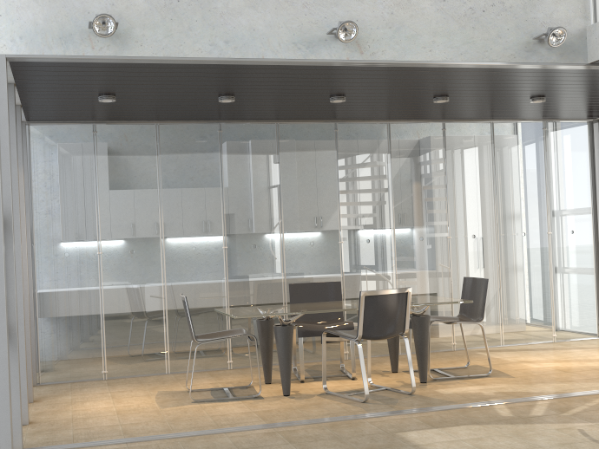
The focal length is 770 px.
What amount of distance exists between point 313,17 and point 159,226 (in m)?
3.25

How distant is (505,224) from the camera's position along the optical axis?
936 cm

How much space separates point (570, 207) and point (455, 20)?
4293 millimetres

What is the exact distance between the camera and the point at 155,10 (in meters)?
5.43

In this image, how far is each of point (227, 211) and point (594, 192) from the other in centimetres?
463

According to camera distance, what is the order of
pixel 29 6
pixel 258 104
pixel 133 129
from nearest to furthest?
pixel 29 6
pixel 258 104
pixel 133 129

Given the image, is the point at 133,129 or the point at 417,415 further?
the point at 133,129

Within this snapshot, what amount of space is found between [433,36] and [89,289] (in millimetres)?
4239

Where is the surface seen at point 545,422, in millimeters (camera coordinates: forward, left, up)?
(5494, -1726, -1396)

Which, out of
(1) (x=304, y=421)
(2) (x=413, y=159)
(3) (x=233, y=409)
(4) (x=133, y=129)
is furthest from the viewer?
(2) (x=413, y=159)

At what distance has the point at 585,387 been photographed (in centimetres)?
667

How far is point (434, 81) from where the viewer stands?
269 inches

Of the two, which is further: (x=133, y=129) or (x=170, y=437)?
(x=133, y=129)

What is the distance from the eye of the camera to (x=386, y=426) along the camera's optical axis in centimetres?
553

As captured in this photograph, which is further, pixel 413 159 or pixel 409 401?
pixel 413 159

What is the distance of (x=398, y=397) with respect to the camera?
6516 mm

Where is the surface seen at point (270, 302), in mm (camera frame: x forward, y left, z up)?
(8451, 321, -855)

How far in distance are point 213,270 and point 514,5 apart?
3.98m

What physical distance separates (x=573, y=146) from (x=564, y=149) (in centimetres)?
14

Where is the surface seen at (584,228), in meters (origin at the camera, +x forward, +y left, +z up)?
(9.67, -3.49, -0.05)

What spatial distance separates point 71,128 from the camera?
7867 mm

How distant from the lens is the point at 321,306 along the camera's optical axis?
7.16 m

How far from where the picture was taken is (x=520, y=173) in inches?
371
